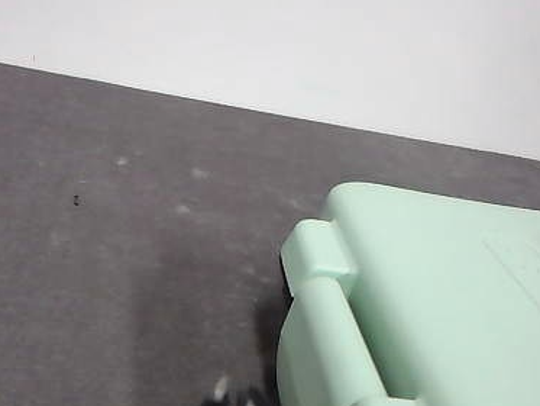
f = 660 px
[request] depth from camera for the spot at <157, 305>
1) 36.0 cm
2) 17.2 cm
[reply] 1
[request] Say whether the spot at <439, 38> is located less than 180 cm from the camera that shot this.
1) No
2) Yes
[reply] 2
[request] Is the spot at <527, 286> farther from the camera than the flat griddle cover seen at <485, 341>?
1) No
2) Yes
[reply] 2
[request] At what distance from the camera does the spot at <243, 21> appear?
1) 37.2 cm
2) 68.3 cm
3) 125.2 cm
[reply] 2
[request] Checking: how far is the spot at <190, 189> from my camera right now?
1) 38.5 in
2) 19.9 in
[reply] 2
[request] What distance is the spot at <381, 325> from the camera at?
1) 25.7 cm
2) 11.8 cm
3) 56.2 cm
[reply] 1
